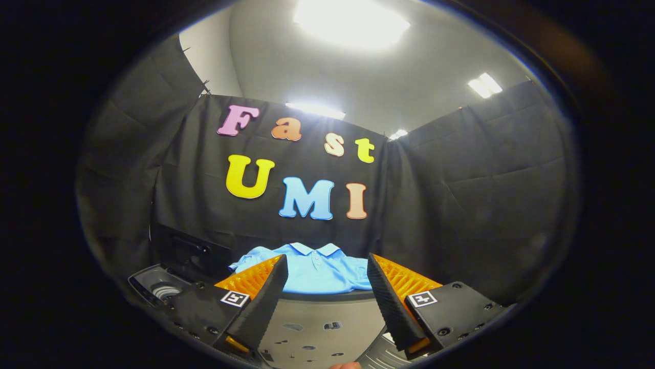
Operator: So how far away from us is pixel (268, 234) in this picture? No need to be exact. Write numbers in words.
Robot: ninety-seven centimetres
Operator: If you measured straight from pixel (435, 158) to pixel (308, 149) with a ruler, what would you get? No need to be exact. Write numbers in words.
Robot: eighty-six centimetres
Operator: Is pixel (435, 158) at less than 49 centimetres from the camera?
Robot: no
